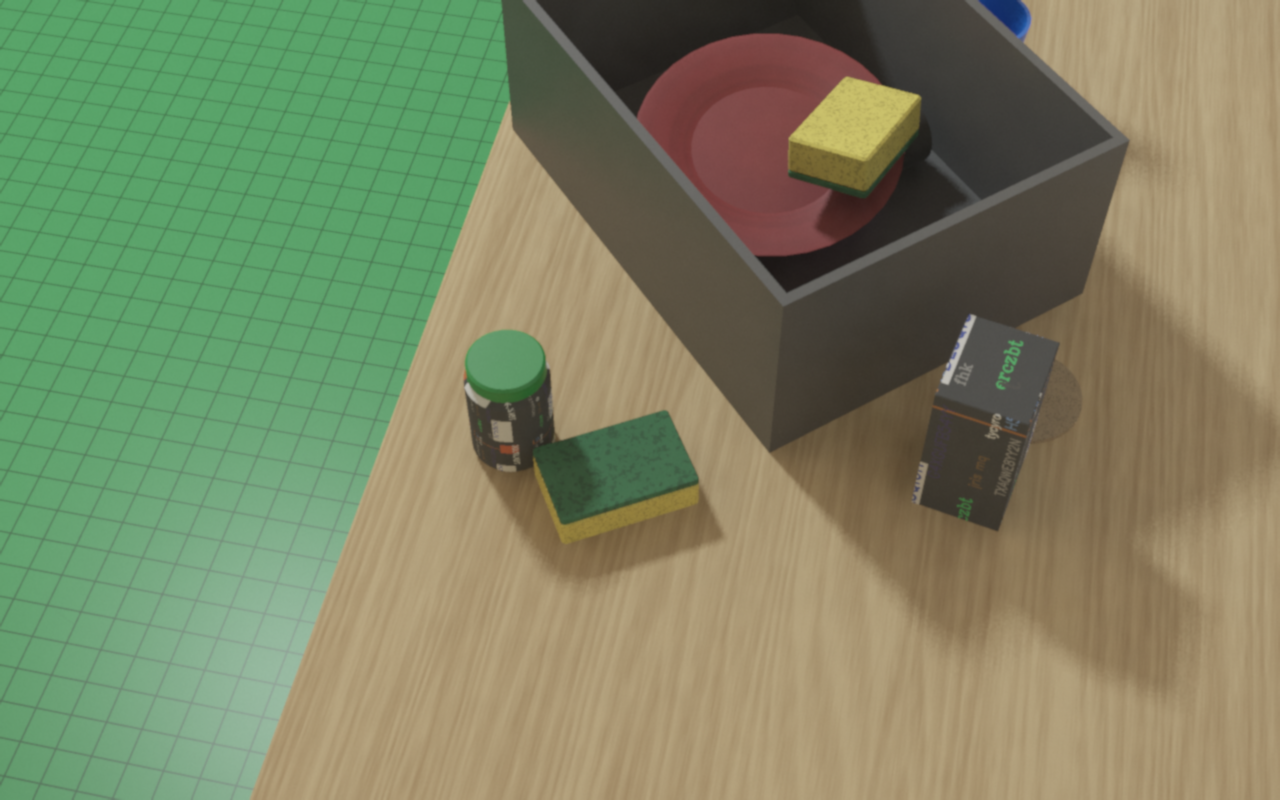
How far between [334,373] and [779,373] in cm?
131.6

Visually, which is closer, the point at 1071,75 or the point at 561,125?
the point at 561,125

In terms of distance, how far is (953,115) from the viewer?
55.99 inches

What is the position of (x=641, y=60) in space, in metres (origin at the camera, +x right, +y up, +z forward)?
(0.001, 0.296, 1.510)

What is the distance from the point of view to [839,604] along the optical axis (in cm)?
121.3

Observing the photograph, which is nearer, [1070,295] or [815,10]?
[1070,295]

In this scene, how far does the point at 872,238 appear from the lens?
4.642 ft

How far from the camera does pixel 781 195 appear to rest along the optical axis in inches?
53.69

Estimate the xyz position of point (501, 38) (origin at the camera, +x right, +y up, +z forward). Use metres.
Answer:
(-0.227, 0.592, 2.837)

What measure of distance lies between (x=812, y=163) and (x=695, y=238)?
0.431 ft

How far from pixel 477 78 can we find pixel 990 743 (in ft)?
6.099

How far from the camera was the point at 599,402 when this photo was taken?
1320 millimetres

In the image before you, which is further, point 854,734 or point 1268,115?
point 1268,115

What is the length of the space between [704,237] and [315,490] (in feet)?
3.952

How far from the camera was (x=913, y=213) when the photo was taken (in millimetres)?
1431

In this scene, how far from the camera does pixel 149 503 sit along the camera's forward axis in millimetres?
2293

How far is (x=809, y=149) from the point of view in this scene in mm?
1303
